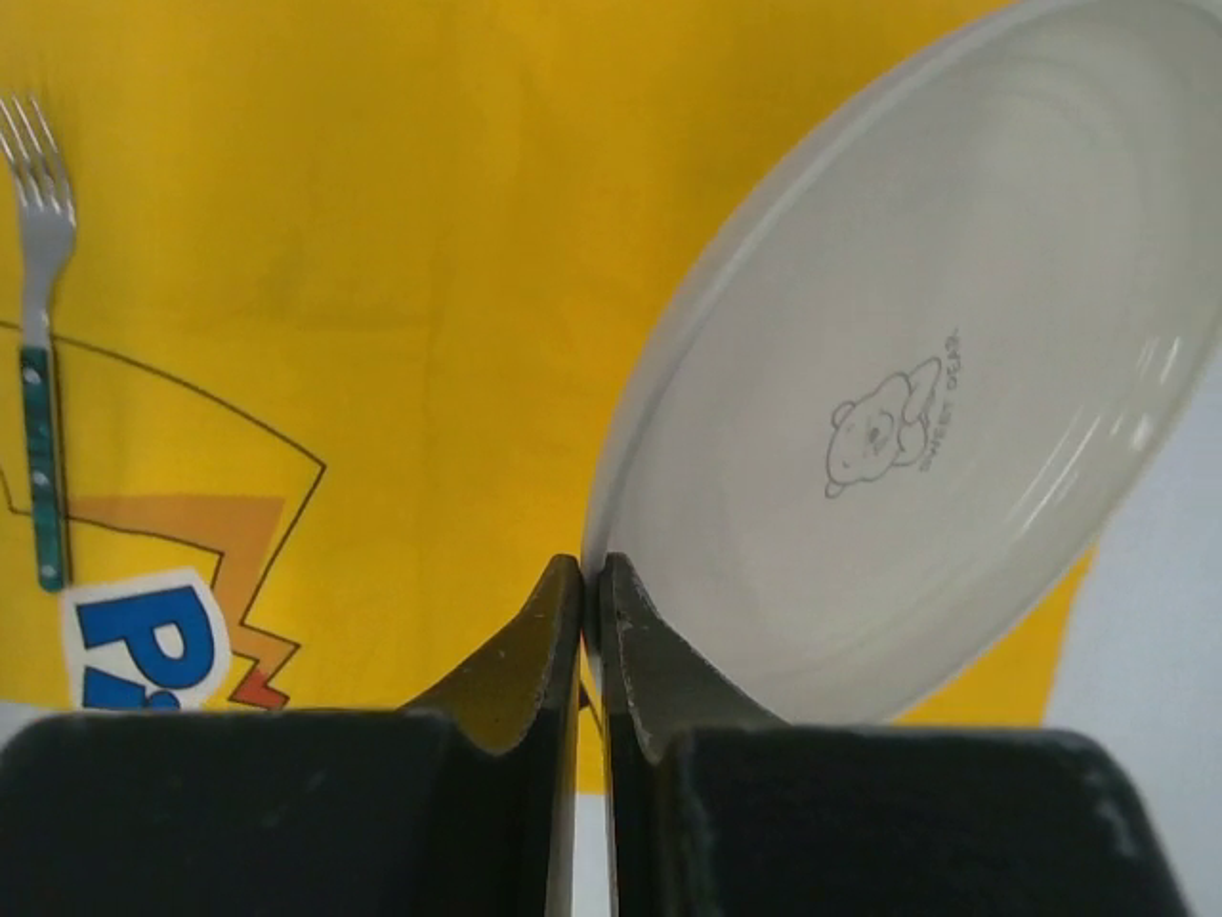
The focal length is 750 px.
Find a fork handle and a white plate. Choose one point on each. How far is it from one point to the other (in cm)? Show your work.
Fork handle: at (35, 358), depth ~ 31.6 cm
White plate: at (930, 352), depth ~ 17.4 cm
Gap across the image ~ 32.1 cm
Depth gap = 31.6 - 17.4 = 14.2 cm
Total distance = sqrt(gap across the image**2 + depth gap**2) = sqrt(32.1**2 + 14.2**2) = 35.1 cm
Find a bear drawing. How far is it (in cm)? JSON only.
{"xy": [881, 434], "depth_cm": 18.2}
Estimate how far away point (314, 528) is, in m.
0.333
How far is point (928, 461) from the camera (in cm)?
19.4
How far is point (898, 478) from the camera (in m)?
0.193
